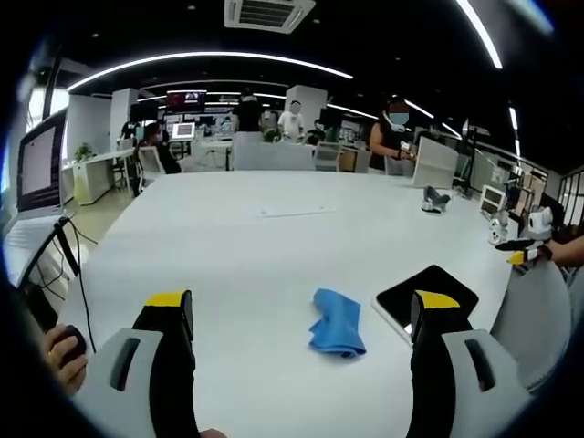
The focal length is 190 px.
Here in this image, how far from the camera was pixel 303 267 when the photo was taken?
0.37m

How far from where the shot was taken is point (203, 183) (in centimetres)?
84.6

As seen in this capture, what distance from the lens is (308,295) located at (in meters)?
0.30

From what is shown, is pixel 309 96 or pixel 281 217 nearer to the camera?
pixel 281 217

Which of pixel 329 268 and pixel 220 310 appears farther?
pixel 329 268

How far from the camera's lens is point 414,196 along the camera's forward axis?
0.96 metres

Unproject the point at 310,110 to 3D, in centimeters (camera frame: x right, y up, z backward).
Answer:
(29.3, 292.4, -486.7)

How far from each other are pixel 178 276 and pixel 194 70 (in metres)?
5.28

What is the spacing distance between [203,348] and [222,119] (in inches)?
217.98

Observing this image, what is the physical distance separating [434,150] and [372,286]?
4.384ft

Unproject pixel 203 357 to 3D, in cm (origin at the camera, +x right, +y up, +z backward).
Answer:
(-12.4, -18.3, -17.6)

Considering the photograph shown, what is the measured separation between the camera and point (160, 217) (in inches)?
19.40

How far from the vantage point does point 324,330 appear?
22.7 cm

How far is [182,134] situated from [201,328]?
10.804ft

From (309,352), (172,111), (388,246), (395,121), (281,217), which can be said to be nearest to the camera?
(309,352)

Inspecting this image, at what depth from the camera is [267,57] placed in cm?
324.7

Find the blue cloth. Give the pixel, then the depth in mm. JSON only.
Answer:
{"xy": [338, 322], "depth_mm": 230}

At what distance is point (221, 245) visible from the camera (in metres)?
0.41

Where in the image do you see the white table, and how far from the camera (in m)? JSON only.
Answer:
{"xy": [255, 246], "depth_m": 0.421}

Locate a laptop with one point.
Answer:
[36, 169]

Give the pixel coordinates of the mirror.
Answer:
(435, 279)
